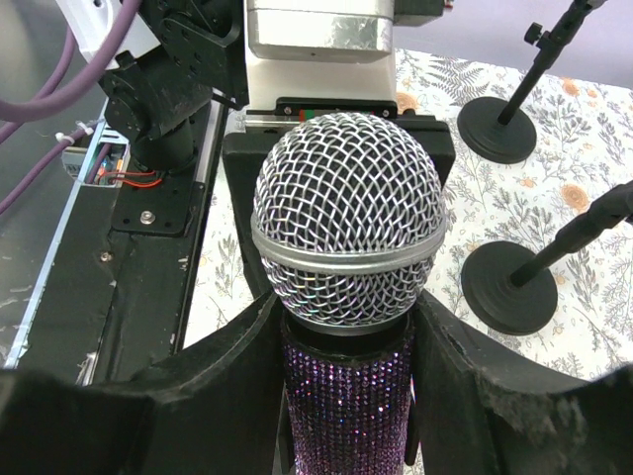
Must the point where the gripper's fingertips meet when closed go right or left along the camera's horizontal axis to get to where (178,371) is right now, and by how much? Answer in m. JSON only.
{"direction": "left", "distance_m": 0.035}

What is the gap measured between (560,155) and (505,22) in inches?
9.23

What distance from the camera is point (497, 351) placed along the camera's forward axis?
0.085 metres

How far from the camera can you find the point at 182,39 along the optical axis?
25.7 cm

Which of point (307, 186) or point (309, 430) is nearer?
point (307, 186)

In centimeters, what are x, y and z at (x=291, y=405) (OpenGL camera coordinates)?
(-0.8, -5.2, -13.3)

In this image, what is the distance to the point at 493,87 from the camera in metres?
0.629

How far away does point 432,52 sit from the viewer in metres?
0.700

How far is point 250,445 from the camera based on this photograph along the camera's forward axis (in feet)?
0.305

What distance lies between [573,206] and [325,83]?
499 millimetres

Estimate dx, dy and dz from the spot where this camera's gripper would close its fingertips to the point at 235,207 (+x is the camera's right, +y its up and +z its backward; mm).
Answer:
(-43, 32, -26)

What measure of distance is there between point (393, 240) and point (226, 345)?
1.66 inches

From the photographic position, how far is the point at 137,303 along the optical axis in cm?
40.9

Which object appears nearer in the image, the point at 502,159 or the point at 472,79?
the point at 502,159

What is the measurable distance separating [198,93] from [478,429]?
1.270 feet

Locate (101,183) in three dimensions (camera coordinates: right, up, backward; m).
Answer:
(-0.227, 0.057, -0.471)

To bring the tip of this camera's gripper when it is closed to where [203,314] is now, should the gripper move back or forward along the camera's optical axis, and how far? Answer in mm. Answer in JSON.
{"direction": "forward", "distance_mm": 265}

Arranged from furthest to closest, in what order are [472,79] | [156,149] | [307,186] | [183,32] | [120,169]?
1. [472,79]
2. [120,169]
3. [156,149]
4. [183,32]
5. [307,186]

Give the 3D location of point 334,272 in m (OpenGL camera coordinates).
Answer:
(0.004, -0.007, -0.091)

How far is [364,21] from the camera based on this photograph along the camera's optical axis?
12.5 centimetres

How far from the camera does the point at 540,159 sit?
1.868 feet

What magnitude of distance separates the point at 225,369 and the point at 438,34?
0.718m

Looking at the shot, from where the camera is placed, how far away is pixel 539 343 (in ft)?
1.432

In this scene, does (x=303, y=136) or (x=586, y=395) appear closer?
(x=586, y=395)

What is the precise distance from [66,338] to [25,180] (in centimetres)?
17.6

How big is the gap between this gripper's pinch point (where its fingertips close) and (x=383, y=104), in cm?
8.2

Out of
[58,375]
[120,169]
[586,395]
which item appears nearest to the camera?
[586,395]
